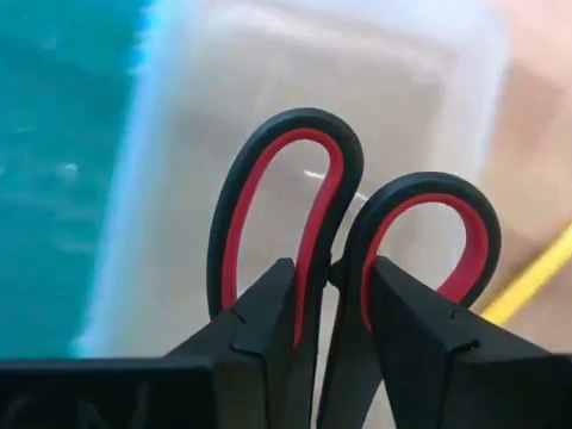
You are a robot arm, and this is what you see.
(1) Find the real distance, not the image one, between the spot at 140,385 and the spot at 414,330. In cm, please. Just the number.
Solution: 5.3
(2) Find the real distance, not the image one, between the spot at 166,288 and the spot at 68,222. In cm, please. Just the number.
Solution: 5.3
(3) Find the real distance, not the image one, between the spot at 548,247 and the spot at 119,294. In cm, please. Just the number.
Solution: 20.6
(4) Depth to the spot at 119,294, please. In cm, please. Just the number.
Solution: 17.9
